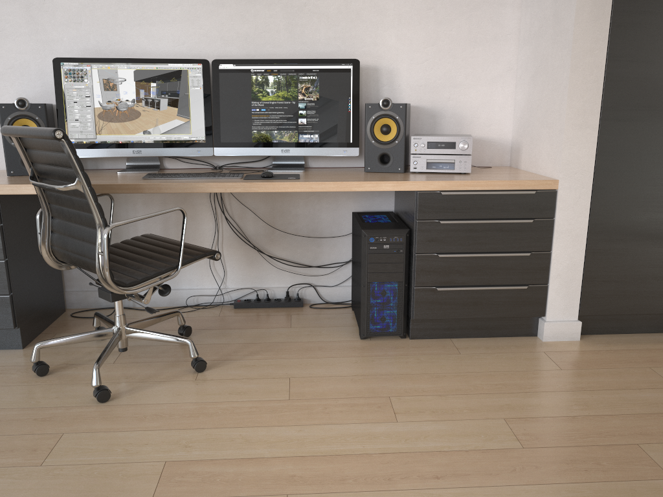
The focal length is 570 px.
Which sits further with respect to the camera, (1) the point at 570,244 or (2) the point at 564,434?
(1) the point at 570,244

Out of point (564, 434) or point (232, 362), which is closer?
point (564, 434)

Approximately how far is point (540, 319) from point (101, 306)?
2270 millimetres

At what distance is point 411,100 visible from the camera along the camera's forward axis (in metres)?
2.97

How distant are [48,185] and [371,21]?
5.64 ft

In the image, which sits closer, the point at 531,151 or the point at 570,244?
the point at 570,244

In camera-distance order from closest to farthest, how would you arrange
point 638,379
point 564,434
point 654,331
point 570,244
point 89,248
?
point 564,434
point 89,248
point 638,379
point 570,244
point 654,331

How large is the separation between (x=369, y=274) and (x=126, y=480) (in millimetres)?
1320

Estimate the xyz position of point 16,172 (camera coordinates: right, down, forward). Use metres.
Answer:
(-1.46, -0.35, 2.65)

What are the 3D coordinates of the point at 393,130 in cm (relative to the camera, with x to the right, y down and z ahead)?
(29, -56, 274)

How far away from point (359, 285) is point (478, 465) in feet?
3.72

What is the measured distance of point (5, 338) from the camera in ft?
8.42

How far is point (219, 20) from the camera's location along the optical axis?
282cm

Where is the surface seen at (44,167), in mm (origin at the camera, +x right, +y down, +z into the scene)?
(-1075, -305, 2155)

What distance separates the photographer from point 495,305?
263cm

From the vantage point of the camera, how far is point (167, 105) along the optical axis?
9.08 feet

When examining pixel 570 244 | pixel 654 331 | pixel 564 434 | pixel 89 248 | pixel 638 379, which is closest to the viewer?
pixel 564 434

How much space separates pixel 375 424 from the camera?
1972 millimetres

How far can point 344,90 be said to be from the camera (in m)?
2.78

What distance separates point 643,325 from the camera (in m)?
2.75

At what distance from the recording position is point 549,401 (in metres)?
2.12

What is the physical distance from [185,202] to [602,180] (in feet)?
6.63

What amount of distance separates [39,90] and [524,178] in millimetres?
2370
